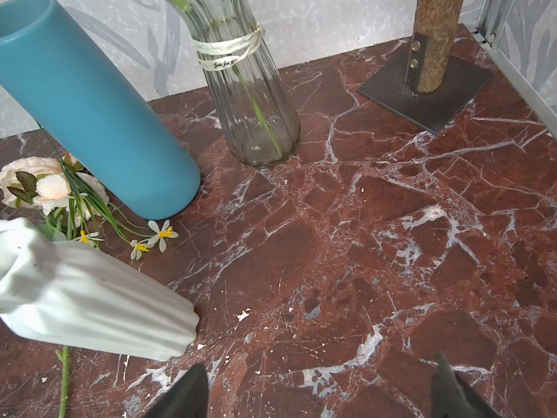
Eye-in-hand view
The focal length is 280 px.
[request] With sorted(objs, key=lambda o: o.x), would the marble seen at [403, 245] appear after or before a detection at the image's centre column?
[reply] After
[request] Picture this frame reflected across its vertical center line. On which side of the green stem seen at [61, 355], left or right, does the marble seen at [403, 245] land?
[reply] Left
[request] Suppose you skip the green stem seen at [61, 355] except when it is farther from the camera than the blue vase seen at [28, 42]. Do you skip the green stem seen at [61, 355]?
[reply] No
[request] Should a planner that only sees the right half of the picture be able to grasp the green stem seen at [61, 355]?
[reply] No
